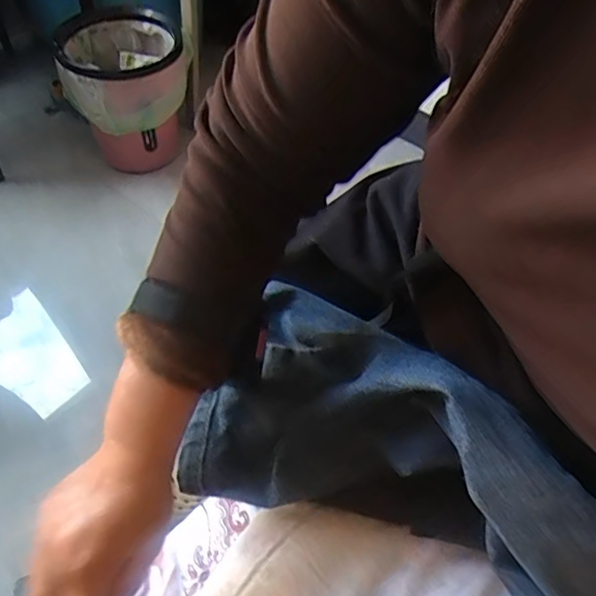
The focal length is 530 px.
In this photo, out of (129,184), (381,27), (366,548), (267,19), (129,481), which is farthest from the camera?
(129,184)

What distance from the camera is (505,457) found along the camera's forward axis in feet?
0.989

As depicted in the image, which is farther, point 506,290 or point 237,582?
point 237,582

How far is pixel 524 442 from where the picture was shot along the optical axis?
1.011 ft

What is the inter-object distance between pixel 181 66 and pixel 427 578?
3.601 feet

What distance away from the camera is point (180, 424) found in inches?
13.24

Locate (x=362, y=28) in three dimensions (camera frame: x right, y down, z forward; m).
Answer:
(0.028, -0.119, 0.242)

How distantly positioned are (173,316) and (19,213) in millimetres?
1038

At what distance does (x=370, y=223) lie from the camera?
488 mm

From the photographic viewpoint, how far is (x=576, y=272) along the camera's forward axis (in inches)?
8.52

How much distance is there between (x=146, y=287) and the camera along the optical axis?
1.133ft

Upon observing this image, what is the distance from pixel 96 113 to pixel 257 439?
92.4cm

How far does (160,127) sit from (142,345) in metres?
0.988

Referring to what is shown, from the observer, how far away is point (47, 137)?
1.253 m

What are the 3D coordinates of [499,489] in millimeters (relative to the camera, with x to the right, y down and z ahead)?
(115, 110, 301)

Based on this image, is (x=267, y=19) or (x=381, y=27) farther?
(x=267, y=19)

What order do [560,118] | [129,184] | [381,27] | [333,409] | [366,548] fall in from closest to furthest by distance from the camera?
[560,118], [381,27], [333,409], [366,548], [129,184]

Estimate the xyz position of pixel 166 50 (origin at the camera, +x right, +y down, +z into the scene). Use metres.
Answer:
(-0.293, -0.545, 1.182)

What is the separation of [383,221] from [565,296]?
0.271m

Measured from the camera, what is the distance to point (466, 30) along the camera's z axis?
210 millimetres

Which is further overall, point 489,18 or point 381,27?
point 381,27

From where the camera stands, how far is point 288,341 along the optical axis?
44.5cm

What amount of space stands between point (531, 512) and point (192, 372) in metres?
0.217
